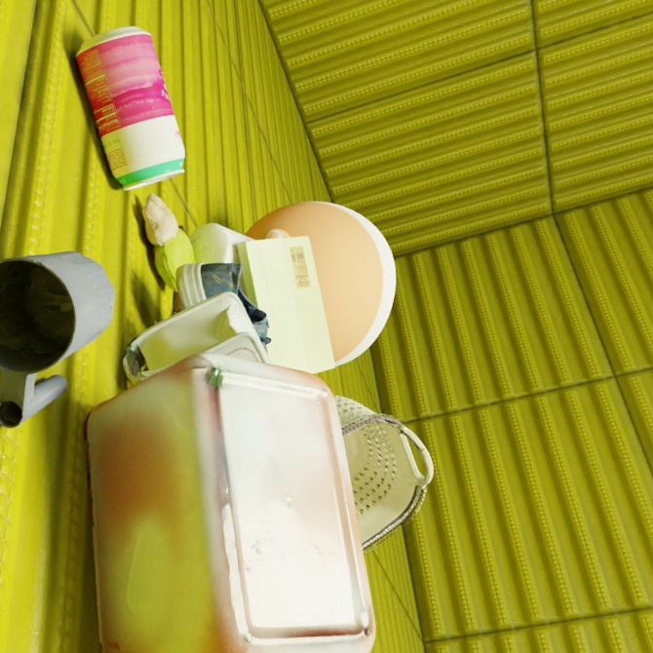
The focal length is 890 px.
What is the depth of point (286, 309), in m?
1.154
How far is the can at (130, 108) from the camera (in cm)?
101.2
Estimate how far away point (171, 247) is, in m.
1.079
